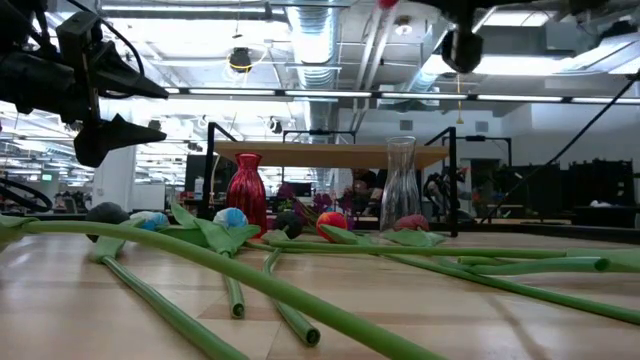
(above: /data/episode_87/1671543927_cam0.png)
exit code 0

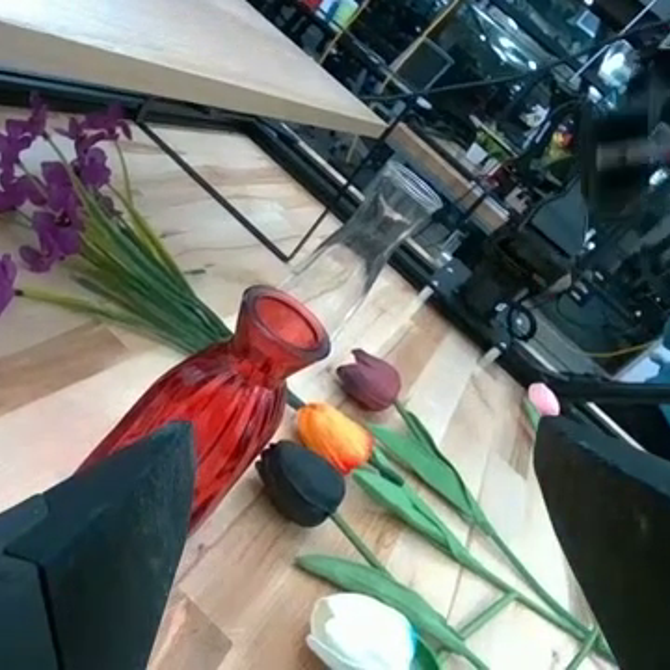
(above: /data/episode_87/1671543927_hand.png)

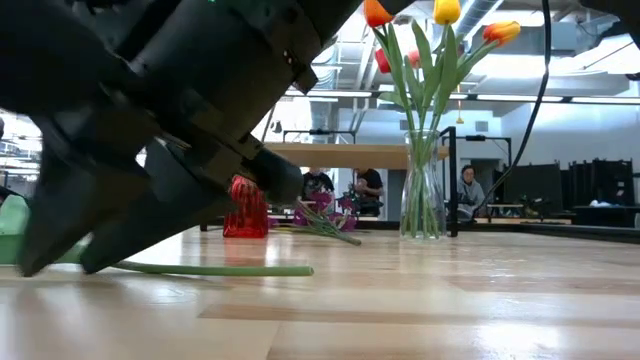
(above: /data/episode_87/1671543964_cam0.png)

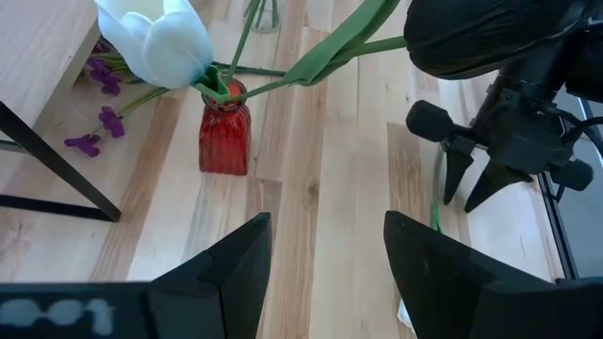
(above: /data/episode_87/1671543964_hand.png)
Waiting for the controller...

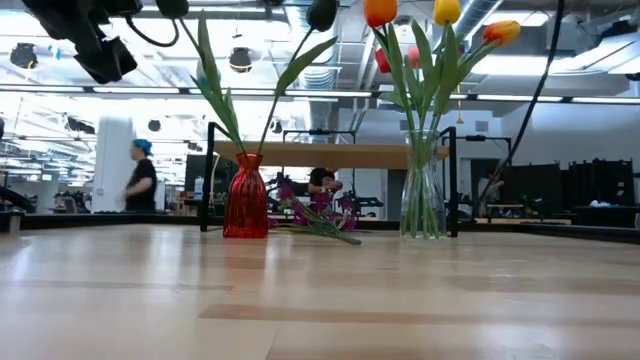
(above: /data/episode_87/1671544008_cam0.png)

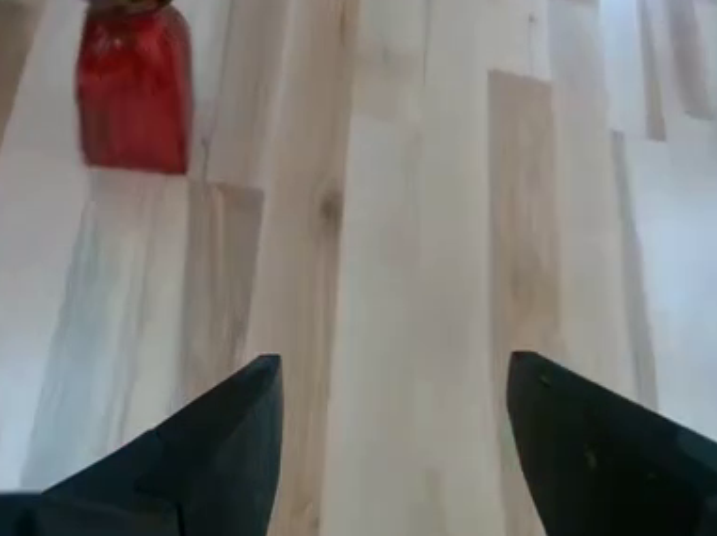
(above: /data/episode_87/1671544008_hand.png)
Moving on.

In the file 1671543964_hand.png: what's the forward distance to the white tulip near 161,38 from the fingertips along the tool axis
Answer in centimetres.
2.1 centimeters.
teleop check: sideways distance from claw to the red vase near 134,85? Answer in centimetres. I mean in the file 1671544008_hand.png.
10.2 centimeters to the left.
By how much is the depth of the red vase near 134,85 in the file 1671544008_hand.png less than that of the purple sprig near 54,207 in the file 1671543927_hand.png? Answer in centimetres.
6.3 centimeters.
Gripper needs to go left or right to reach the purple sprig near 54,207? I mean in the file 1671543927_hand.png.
Left.
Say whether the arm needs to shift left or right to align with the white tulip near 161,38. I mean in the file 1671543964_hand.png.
Left.
